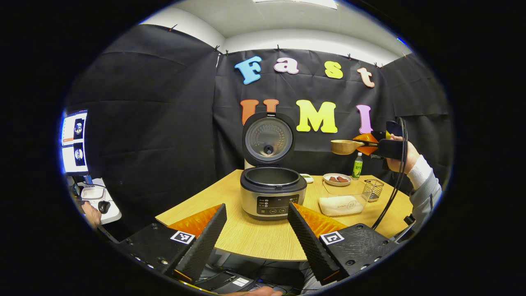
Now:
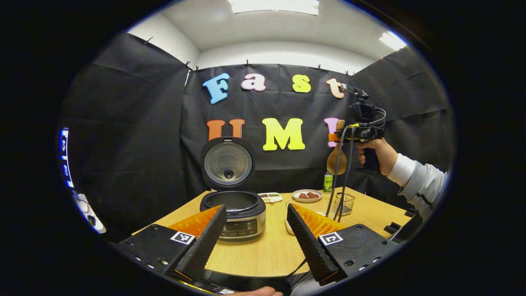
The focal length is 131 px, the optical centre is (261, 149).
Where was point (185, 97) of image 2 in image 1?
[217, 78]
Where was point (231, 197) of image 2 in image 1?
[270, 172]
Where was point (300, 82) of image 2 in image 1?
[332, 68]
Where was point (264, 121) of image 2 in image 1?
[297, 102]
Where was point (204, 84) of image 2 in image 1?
[236, 66]
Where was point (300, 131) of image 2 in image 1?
[333, 115]
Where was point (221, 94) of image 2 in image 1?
[254, 75]
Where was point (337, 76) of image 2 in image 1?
[367, 66]
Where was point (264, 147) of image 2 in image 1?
[298, 128]
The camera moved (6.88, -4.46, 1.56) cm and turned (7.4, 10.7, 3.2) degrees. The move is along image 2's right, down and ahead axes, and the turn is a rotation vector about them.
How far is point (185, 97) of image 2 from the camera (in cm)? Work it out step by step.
In image 1: (217, 78)
Lens distortion: too large to triangulate
Depth by eye: about 97.3 cm
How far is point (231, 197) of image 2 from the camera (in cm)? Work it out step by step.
In image 1: (270, 172)
Lens distortion: too large to triangulate
Depth by eye: about 47.1 cm
